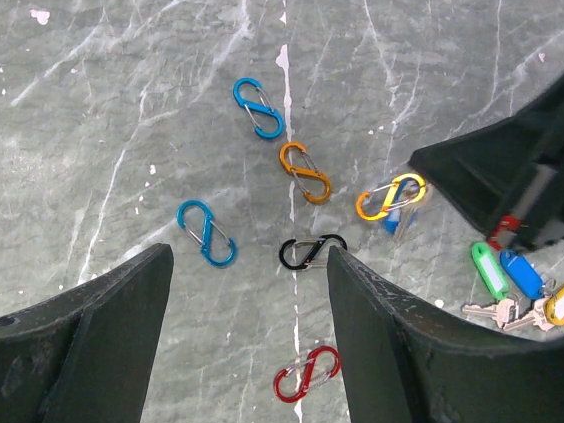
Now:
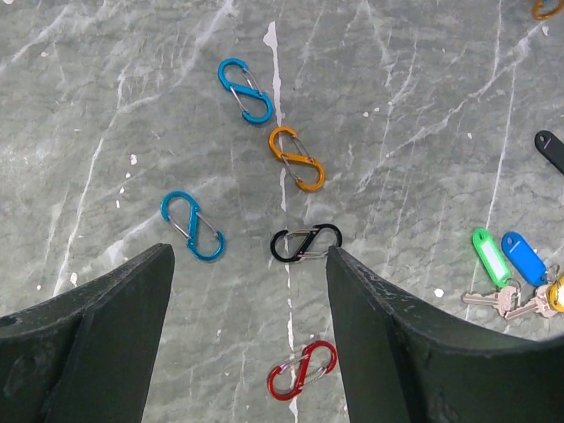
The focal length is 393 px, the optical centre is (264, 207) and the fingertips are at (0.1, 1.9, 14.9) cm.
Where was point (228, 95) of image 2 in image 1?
[242, 112]
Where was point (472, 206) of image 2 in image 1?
[471, 221]
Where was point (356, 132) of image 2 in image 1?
[361, 148]
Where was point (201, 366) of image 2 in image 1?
[211, 367]
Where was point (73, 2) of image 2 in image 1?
[101, 24]
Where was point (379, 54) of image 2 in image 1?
[384, 76]
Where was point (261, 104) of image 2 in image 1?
[273, 121]
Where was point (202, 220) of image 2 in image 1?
[216, 228]
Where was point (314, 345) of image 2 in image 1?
[319, 350]
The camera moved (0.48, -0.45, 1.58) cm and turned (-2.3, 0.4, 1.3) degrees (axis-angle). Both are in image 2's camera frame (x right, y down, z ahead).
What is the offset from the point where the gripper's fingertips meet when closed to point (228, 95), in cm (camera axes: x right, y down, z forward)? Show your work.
In image 1: (242, 112)
Lens distortion: small
Without the rotation = (242, 112) rotated by (2.3, -0.4, -1.3) degrees = (237, 96)
Parallax in x = 237 - 228 = 9 px, too small to triangulate
Estimated depth ≈ 27.7 cm
Right of the camera = (x - centre x) * depth / focal length = (228 - 264) * 27.7 / 393 = -2.5 cm
Down from the camera = (y - centre y) * depth / focal length = (95 - 207) * 27.7 / 393 = -7.9 cm
From the fingertips = (right, down, depth) - fingertips = (-2.5, -7.9, 27.7) - (0.1, 1.9, 14.9) = (-2.6, -9.8, 12.8) cm
Between the fingers? no
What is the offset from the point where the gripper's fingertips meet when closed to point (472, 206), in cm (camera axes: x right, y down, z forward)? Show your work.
In image 1: (471, 221)
Lens distortion: small
Without the rotation = (471, 221) rotated by (2.3, -0.4, -1.3) degrees = (468, 201)
Parallax in y = 201 - 206 = -5 px, too small to triangulate
Estimated depth ≈ 31.0 cm
Right of the camera = (x - centre x) * depth / focal length = (472 - 264) * 31.0 / 393 = 16.4 cm
Down from the camera = (y - centre y) * depth / focal length = (206 - 207) * 31.0 / 393 = -0.1 cm
From the fingertips = (right, down, depth) - fingertips = (16.4, -0.1, 31.0) - (0.1, 1.9, 14.9) = (16.3, -2.0, 16.1) cm
Between the fingers? no
